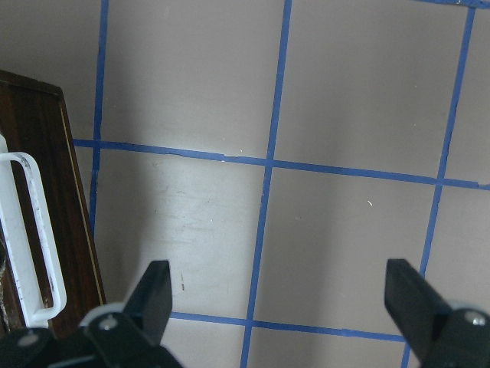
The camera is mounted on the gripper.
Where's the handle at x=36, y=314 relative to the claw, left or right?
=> left
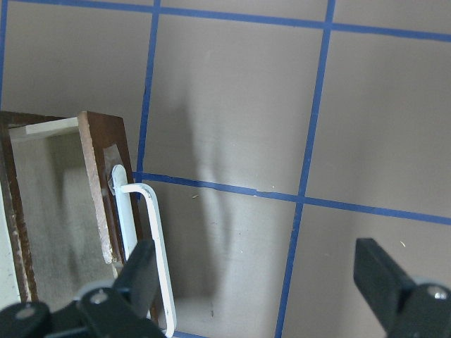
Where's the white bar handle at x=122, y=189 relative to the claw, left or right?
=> left
